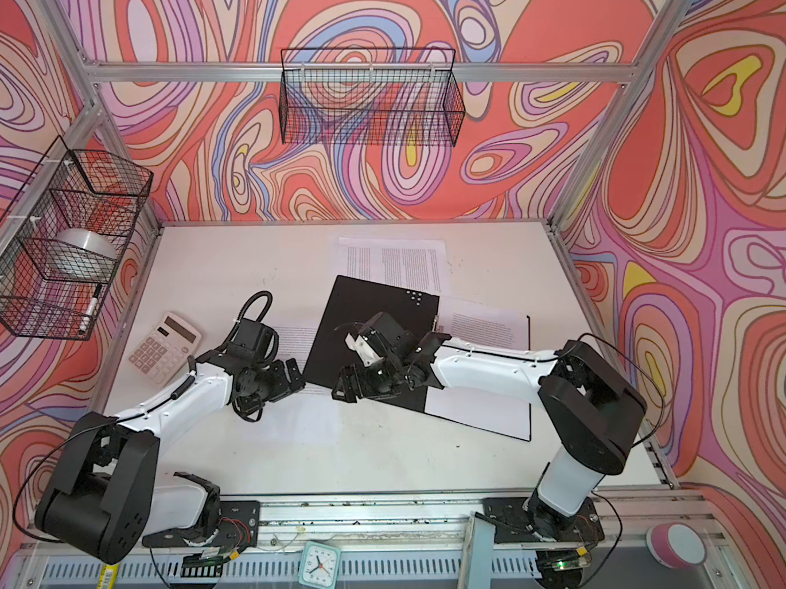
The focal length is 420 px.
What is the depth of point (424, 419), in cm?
87.5
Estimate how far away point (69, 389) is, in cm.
87.2
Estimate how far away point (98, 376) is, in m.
0.983
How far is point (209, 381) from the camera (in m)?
0.585
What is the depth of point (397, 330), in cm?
72.1
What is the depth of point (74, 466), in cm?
43.2
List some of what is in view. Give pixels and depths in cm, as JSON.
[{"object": "silver tape roll", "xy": [88, 253], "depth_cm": 70.8}]
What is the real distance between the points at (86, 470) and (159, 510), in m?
0.120
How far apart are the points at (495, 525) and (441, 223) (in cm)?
78.2
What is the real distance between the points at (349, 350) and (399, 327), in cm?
16.5
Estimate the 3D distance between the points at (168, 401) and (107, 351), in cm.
62.7
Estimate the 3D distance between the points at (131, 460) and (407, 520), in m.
0.549
